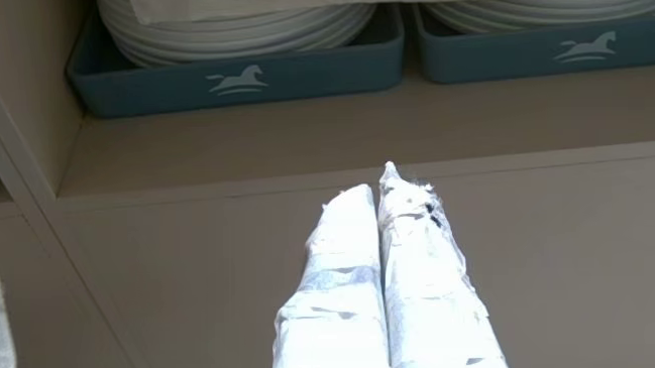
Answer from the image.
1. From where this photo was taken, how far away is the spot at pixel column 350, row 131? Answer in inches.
Depth: 19.3 inches.
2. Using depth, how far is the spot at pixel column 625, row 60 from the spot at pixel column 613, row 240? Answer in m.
roughly 0.142 meters
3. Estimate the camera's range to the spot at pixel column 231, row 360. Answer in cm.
61.4 centimeters.
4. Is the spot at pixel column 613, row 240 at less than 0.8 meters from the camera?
Yep
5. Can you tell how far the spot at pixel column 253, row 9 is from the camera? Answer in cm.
About 47.4 centimeters.
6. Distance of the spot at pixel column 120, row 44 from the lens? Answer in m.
About 0.526 meters from the camera.
